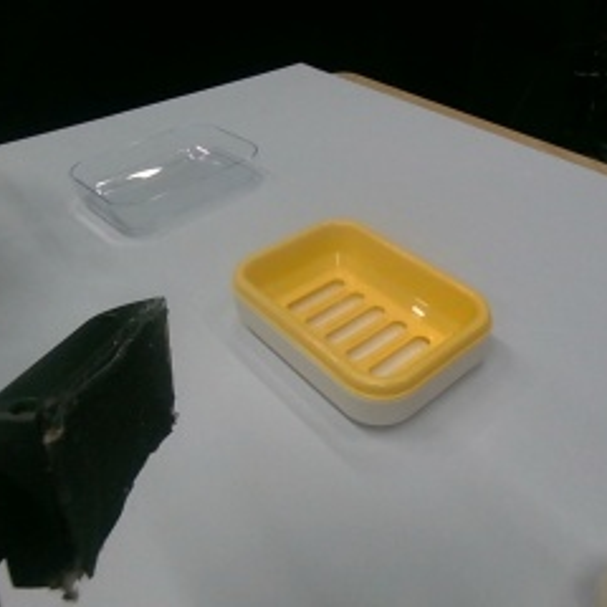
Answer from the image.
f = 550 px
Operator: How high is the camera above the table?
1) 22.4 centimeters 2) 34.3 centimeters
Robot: 1)
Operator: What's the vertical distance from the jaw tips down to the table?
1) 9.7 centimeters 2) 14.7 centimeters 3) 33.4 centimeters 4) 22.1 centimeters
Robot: 2)
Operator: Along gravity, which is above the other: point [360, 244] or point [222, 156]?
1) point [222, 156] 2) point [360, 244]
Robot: 2)
